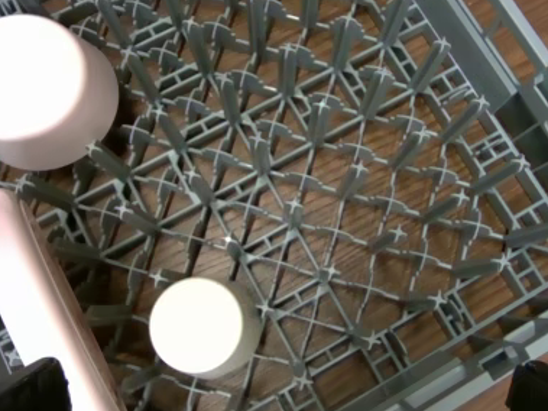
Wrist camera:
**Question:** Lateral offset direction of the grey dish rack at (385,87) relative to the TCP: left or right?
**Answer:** right

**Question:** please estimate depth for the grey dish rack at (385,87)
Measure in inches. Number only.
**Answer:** 14.9

